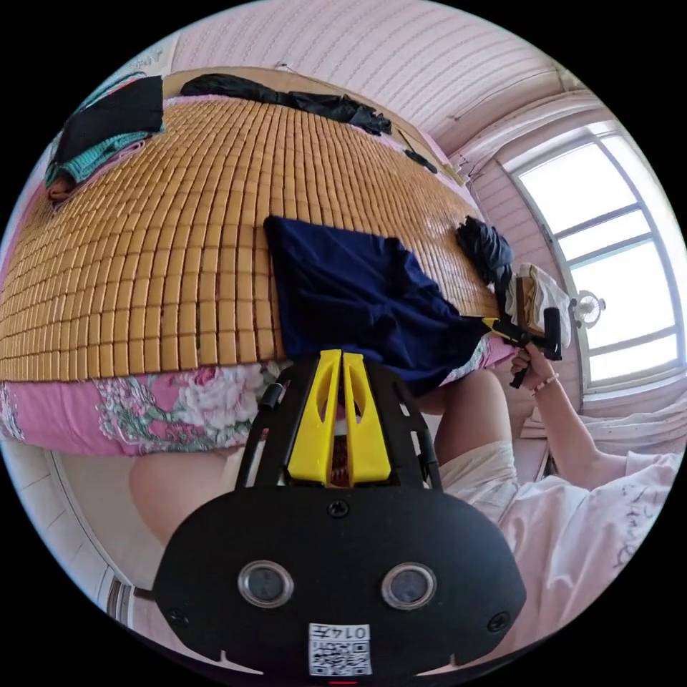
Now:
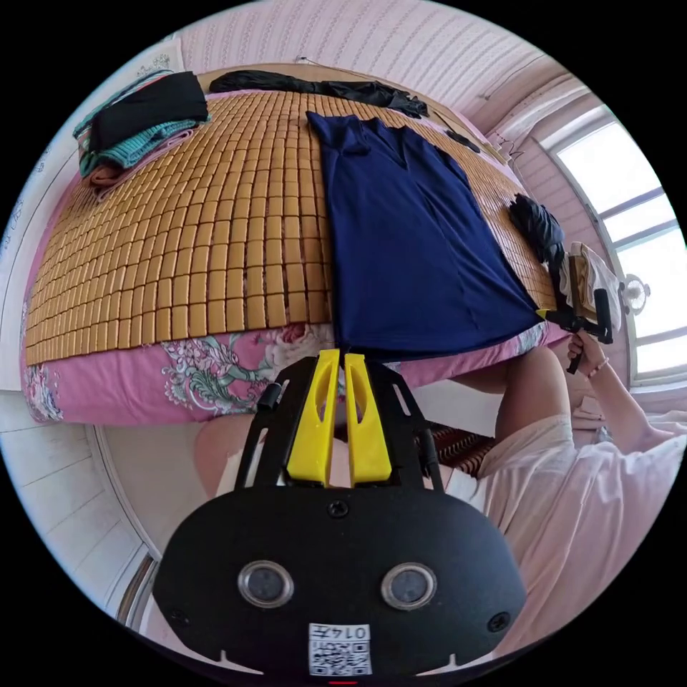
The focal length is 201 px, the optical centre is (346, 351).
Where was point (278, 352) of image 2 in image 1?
[190, 394]
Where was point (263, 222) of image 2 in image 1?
[184, 253]
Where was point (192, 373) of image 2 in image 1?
[118, 411]
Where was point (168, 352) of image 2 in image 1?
[99, 389]
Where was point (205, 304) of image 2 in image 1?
[126, 343]
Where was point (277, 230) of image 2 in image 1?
[196, 263]
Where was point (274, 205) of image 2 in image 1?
[198, 233]
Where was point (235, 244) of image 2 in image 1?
[155, 278]
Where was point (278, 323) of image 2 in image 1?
[190, 365]
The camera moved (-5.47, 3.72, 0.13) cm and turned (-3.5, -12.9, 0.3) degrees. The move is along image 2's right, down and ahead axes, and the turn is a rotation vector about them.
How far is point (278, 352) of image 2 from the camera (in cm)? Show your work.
Match in image 1: (190, 394)
Lens distortion: too large to triangulate
Estimated depth ≈ 22.9 cm
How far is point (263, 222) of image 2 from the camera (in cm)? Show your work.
Match in image 1: (184, 253)
Lens distortion: too large to triangulate
Estimated depth ≈ 23.4 cm
